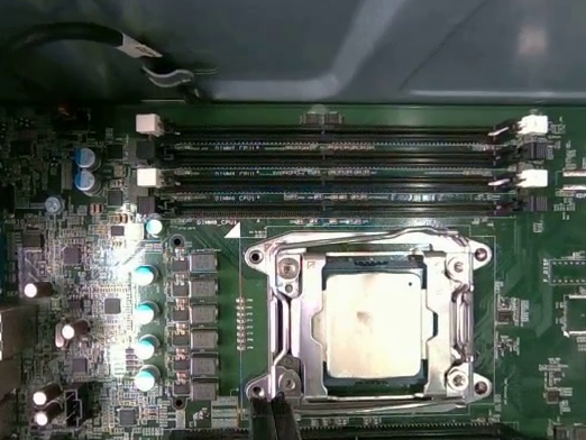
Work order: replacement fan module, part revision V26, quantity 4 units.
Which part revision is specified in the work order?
The work order specifies part revision V26.
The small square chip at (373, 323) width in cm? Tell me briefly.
Close to 4.4 centimeters.
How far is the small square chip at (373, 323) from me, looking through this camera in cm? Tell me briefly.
Somewhere near 17.7 centimeters.
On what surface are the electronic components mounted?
The components are mounted on a green printed circuit board.
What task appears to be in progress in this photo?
It appears that a computer motherboard is being assembled or serviced around its processor socket.
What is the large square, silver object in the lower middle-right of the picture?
It is a computer processor seated in its socket.
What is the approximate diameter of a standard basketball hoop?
A standard basketball hoop is approximately 45 centimetres, or 18 inches, in diameter.
